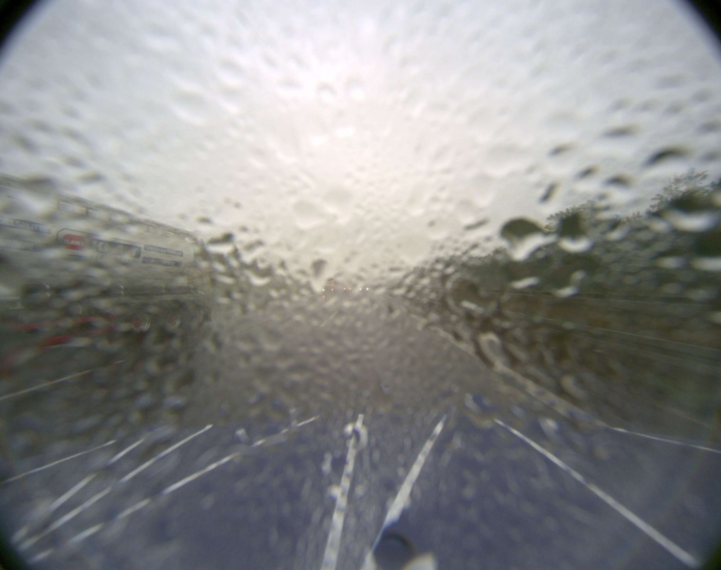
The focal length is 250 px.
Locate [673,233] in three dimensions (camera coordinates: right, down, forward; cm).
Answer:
(3010, -522, 2442)

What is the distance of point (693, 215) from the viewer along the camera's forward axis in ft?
75.7

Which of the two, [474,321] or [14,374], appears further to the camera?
[474,321]

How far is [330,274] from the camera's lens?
5384 cm

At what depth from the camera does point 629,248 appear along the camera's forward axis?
28688 millimetres

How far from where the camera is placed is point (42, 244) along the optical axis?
5.09 meters

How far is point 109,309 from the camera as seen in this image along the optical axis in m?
6.80

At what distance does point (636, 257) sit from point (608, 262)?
2597mm

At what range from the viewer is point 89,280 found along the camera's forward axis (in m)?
6.11

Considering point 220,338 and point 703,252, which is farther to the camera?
point 703,252

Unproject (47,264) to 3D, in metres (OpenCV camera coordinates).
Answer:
(-6.47, -0.47, 5.20)

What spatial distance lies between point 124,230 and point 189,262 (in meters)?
2.55

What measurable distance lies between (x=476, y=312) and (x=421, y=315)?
4350mm

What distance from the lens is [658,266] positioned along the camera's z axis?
24.8m

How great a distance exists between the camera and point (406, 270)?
287cm

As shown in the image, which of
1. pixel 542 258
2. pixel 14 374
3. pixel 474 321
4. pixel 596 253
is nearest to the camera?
pixel 14 374

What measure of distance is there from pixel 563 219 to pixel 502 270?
15.3 m

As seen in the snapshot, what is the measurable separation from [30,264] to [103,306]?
2.06 m

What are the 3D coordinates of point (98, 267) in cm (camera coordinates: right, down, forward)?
(-645, -51, 621)

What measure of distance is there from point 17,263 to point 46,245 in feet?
1.90

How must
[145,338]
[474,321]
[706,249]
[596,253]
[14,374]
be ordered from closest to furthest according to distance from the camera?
[14,374] → [145,338] → [474,321] → [706,249] → [596,253]

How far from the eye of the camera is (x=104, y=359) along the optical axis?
6074 mm

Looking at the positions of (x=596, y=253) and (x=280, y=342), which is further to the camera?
(x=596, y=253)
